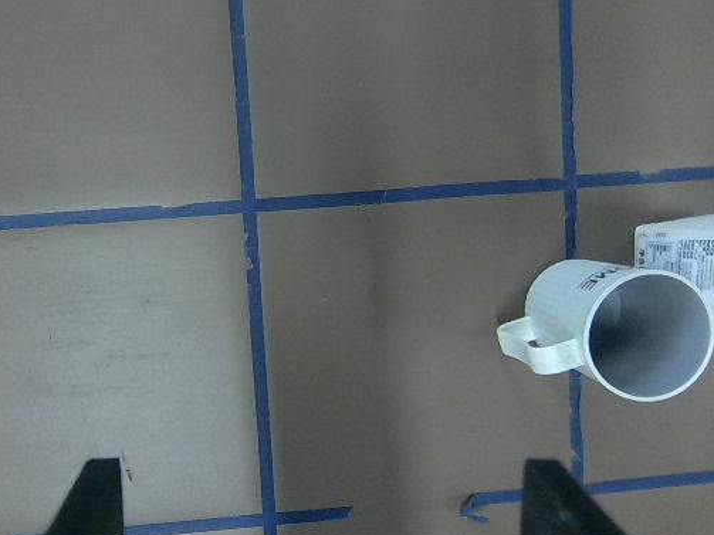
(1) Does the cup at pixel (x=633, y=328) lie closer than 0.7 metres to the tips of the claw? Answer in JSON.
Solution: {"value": true}
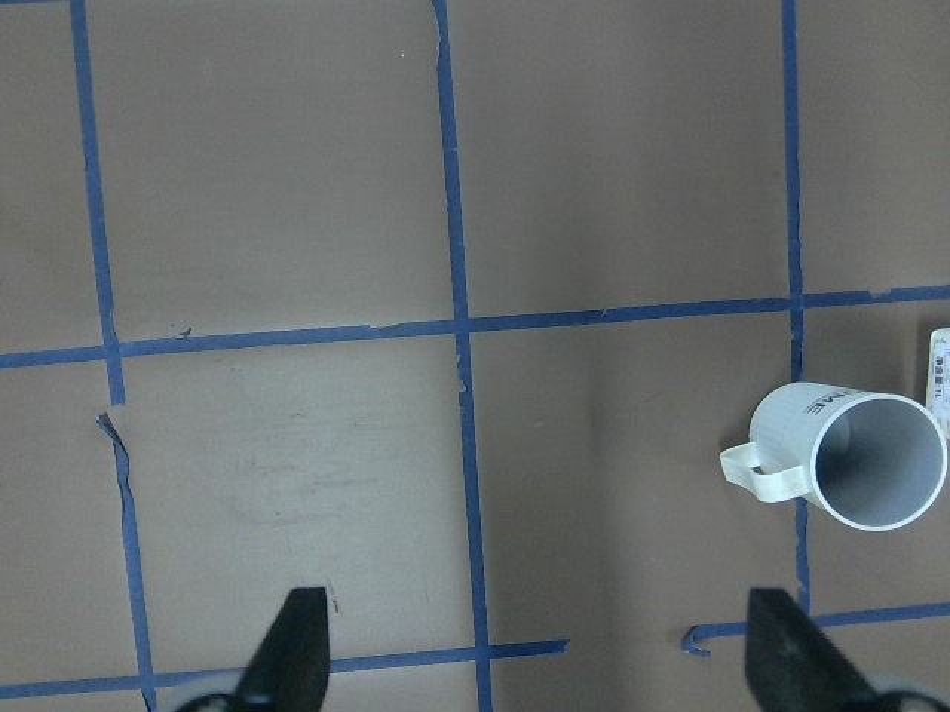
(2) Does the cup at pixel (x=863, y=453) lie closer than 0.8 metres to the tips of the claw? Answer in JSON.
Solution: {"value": true}
